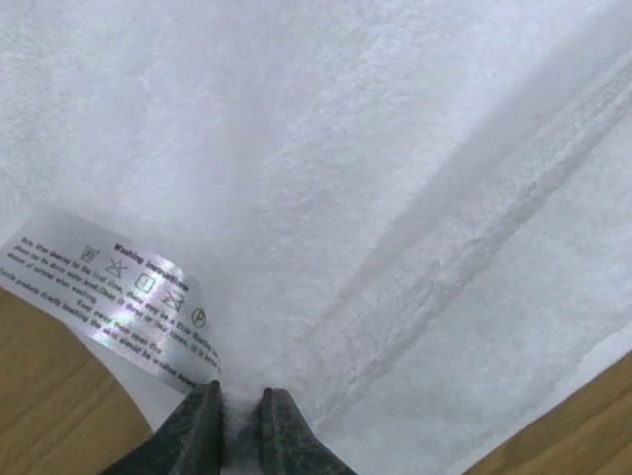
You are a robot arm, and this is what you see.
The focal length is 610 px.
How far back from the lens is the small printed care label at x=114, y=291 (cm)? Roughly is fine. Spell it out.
nineteen centimetres
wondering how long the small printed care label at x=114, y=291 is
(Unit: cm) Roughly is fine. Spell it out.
eight centimetres
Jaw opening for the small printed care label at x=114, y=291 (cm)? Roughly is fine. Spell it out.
three centimetres
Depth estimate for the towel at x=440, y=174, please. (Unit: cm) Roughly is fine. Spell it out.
eighteen centimetres
